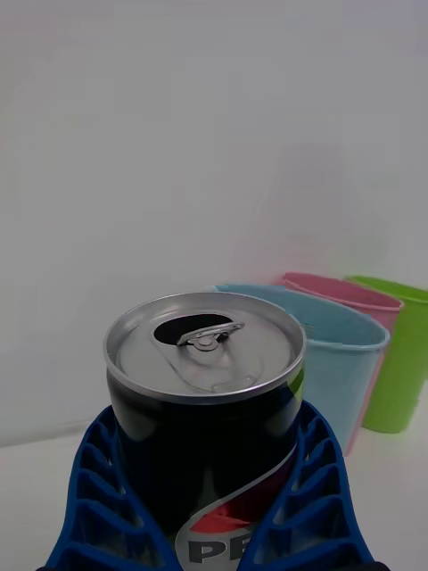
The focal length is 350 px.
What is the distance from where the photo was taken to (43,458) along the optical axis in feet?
1.29

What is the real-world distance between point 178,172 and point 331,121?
0.829 feet

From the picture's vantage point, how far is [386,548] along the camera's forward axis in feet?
1.17

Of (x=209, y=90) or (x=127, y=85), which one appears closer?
(x=127, y=85)

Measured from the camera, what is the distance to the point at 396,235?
660 millimetres

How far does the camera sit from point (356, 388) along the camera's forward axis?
280 mm

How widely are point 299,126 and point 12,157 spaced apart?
1.168 feet

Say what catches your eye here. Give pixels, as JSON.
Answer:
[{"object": "can", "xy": [204, 420]}]

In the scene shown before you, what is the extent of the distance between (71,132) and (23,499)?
1.199ft

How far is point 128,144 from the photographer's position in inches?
14.78

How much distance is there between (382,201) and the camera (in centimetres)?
60.9

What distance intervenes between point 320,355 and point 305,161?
0.34 metres

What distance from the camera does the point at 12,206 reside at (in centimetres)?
33.9

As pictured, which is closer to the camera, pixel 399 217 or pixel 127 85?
pixel 127 85

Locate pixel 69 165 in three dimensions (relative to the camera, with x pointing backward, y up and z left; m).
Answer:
(-0.353, 0.123, 0.145)

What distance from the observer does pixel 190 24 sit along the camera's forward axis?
0.37 meters

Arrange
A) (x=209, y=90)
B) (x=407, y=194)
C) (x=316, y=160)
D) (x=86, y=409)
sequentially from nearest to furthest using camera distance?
(x=209, y=90) < (x=86, y=409) < (x=316, y=160) < (x=407, y=194)

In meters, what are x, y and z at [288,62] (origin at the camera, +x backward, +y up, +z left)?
(-0.444, 0.287, -0.097)
